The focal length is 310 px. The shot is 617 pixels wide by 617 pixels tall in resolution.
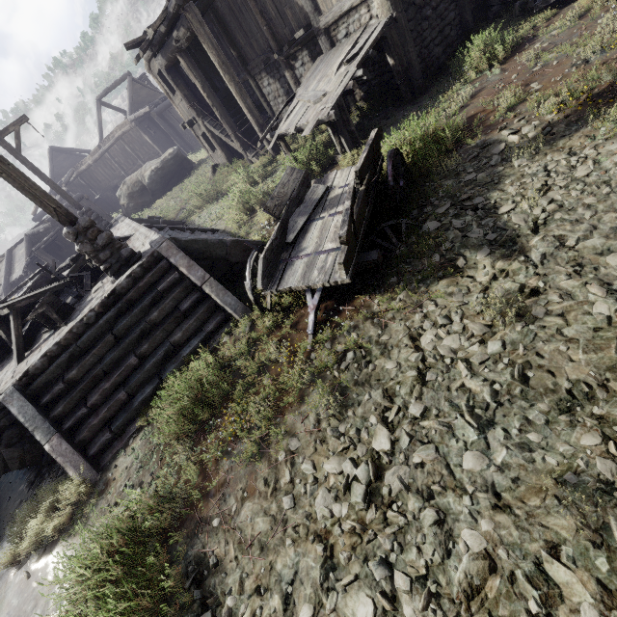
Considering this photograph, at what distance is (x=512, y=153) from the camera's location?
4.62m

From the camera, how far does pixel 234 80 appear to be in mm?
10461

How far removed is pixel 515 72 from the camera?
247 inches

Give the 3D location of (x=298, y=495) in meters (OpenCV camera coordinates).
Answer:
(-0.10, 1.87, 3.09)

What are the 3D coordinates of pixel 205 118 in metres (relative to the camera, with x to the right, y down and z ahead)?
(-4.73, -8.77, 14.21)

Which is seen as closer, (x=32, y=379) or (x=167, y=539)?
(x=167, y=539)

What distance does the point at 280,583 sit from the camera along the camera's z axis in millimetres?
2678

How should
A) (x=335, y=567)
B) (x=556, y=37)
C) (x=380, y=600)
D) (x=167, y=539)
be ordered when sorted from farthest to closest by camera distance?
(x=556, y=37) > (x=167, y=539) > (x=335, y=567) > (x=380, y=600)

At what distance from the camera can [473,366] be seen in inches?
117

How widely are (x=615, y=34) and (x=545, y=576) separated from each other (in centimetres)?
804

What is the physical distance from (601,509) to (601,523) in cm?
8

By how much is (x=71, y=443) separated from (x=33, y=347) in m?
2.97

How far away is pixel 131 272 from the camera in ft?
19.5

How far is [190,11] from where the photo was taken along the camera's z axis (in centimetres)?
934

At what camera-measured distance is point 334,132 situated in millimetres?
7848

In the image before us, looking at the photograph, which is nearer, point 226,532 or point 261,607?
point 261,607

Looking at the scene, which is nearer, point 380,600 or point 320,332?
point 380,600

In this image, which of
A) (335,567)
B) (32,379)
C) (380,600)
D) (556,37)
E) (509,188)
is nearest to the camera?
(380,600)

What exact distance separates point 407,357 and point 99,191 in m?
39.6

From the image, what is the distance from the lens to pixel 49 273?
906 cm

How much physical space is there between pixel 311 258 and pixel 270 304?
4.10 feet

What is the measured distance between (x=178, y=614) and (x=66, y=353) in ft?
15.3

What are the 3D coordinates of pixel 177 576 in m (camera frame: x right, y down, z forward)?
(-1.32, 2.69, 3.11)
